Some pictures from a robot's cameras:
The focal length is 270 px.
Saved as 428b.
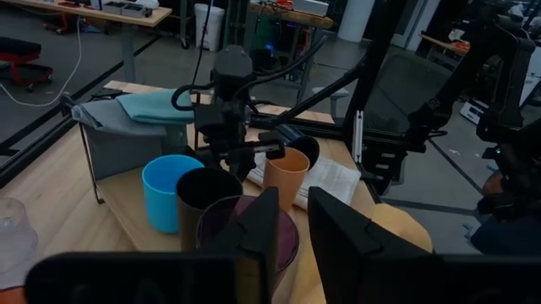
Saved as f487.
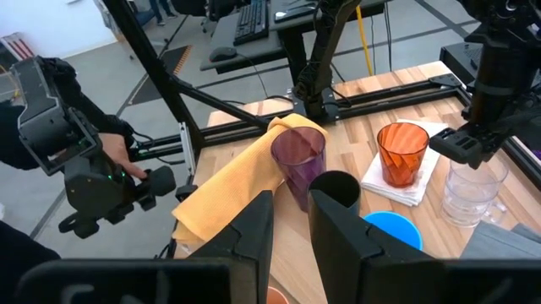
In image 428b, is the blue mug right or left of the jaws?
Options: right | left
left
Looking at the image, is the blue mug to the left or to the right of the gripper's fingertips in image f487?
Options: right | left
right
